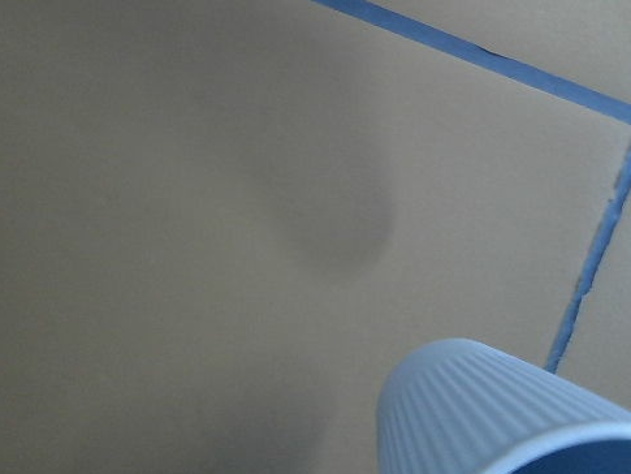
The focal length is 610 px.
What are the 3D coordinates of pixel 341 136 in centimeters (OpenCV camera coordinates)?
(1.4, -5.3, 31.5)

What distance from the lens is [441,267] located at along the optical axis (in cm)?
32.6

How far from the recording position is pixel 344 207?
319 millimetres

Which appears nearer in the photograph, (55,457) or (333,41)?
(333,41)

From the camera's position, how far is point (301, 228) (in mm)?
320

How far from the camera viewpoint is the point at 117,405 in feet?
1.072

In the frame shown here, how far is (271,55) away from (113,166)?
0.320 feet

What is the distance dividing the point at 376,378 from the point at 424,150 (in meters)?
0.126

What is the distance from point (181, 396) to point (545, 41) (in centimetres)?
27.0

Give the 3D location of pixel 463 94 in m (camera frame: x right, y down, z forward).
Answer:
(0.079, -0.076, 0.315)

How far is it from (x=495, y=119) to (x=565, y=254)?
0.278 ft

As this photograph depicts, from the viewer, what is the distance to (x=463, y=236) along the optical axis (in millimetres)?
324

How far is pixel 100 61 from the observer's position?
30.5 centimetres

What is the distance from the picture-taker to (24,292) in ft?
1.041

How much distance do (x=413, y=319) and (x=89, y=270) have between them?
171 millimetres

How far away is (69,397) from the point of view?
325mm

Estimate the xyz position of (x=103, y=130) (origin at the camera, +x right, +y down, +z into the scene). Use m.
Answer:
(-0.106, -0.053, 0.309)

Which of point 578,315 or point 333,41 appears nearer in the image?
point 333,41

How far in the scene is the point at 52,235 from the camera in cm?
31.4
